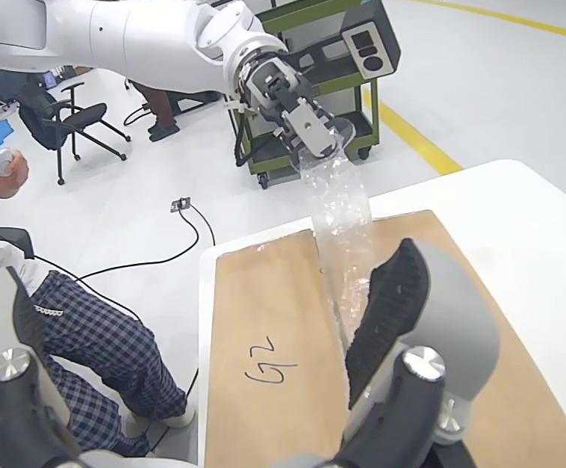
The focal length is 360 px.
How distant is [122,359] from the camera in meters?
0.745

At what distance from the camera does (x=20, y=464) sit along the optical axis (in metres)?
0.054

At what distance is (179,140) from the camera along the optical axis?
2613mm

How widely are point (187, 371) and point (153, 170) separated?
161.7 cm

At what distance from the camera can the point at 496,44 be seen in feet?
8.419

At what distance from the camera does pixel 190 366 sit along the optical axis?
1.162 metres

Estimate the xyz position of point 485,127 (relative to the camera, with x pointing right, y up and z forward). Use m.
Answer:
(0.965, 0.515, 1.880)

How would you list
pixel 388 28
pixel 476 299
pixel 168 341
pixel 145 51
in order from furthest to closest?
pixel 168 341 → pixel 145 51 → pixel 388 28 → pixel 476 299

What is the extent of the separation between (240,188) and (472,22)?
240.8cm

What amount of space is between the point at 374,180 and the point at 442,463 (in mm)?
1755

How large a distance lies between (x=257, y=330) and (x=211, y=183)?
1826mm

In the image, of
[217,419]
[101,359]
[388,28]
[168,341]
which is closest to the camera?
[217,419]

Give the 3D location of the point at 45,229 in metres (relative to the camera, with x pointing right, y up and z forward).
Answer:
(-1.538, 0.034, 2.054)

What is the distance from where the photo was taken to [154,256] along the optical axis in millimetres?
1656

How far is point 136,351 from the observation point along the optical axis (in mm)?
758

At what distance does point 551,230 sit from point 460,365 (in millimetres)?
588

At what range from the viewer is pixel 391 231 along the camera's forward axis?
1.308 feet

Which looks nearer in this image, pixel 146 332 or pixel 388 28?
pixel 388 28

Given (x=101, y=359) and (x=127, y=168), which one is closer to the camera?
(x=101, y=359)

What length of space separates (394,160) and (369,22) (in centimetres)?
157.4

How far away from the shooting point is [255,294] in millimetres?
373

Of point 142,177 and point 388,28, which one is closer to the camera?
point 388,28

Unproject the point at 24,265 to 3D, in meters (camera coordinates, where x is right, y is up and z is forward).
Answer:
(-0.653, -0.076, 0.789)
